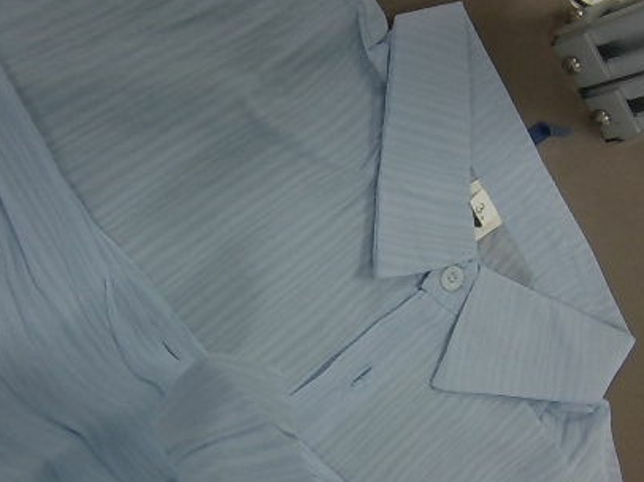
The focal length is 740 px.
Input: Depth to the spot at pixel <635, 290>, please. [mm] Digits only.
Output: 416
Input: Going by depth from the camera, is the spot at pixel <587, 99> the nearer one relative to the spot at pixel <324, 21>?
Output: no
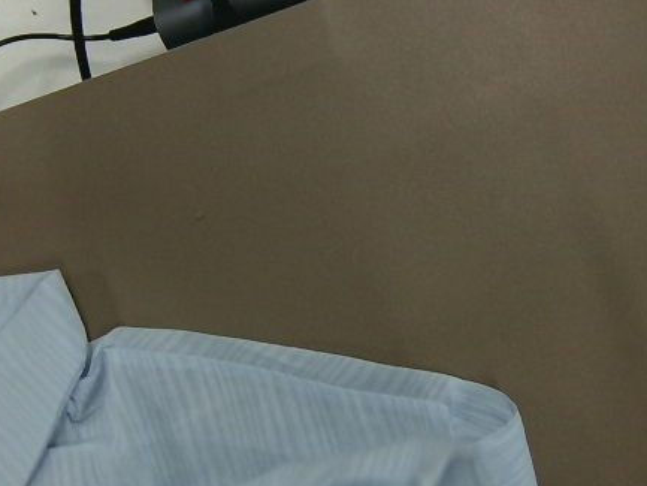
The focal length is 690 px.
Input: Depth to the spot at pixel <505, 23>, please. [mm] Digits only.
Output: 290
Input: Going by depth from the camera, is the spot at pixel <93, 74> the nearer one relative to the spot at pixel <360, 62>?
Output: no
